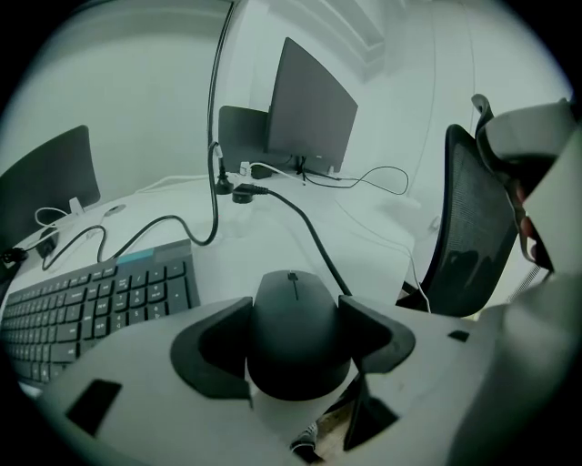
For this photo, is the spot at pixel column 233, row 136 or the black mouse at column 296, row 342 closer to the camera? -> The black mouse at column 296, row 342 sits closer.
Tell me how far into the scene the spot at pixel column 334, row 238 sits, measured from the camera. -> Around 22.4cm.
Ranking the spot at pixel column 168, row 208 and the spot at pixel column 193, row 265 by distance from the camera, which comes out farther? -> It would be the spot at pixel column 168, row 208.
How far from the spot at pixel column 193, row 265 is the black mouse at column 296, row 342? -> 11.2cm or so.
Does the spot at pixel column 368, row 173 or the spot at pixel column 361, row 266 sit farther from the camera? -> It's the spot at pixel column 368, row 173.
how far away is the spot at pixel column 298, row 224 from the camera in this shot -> 24.0cm, roughly.
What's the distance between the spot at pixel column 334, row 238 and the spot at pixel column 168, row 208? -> Approximately 33.2cm.
